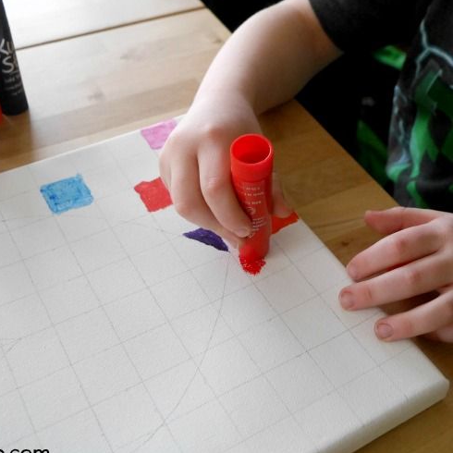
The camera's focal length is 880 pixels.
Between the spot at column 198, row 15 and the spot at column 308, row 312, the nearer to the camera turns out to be the spot at column 308, row 312.
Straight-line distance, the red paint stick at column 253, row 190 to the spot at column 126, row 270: ten centimetres.
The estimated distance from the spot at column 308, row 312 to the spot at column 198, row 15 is thirty-four centimetres.
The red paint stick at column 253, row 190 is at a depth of fifty-two centimetres.
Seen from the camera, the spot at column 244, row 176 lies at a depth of fifty-one centimetres.
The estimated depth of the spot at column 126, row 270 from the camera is fifty-six centimetres.
